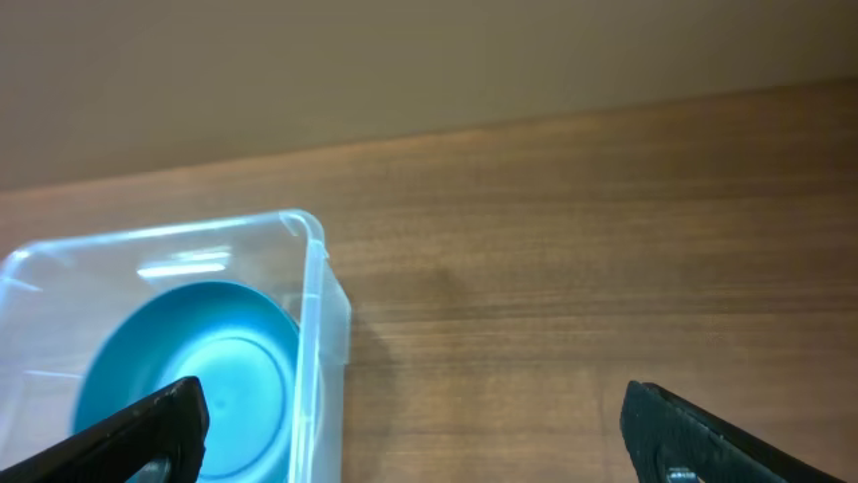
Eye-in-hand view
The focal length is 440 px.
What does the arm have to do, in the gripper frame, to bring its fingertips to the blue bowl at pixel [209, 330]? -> 19.9 cm left, 16.9 cm down, 25.4 cm forward
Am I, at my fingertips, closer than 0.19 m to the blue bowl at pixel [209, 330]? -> no
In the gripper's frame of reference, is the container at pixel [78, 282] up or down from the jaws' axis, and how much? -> 12.3 cm down
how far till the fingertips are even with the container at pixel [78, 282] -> 26.1 cm
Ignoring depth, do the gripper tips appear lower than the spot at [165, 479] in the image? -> no
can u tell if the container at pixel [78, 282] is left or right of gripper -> left
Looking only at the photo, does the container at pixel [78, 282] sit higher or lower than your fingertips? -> higher
